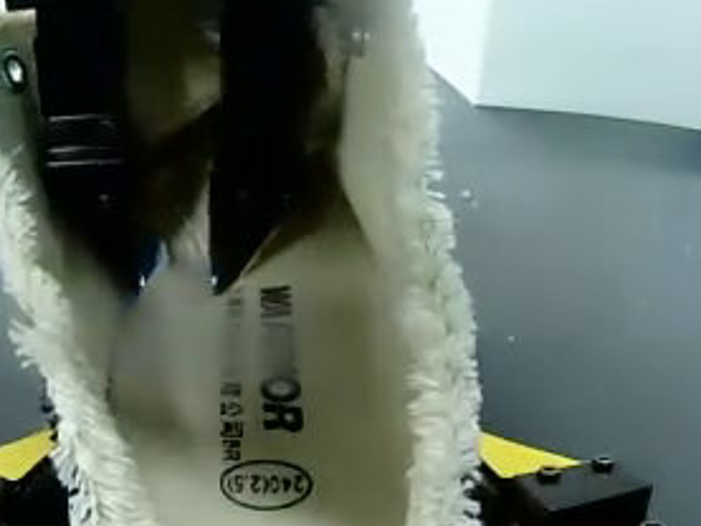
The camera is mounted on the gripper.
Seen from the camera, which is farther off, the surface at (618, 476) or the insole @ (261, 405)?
It would be the insole @ (261, 405).
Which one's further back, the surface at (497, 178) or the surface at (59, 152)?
The surface at (497, 178), I'd say.
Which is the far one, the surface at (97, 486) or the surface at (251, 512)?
The surface at (251, 512) lies farther out.
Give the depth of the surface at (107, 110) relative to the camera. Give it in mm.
The camera is 107 mm from the surface at (107, 110).
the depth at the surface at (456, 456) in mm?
The surface at (456, 456) sits about 78 mm away.
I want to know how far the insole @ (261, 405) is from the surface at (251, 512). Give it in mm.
Estimated: 27 mm.
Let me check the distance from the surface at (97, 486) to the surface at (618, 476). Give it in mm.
Just about 83 mm.
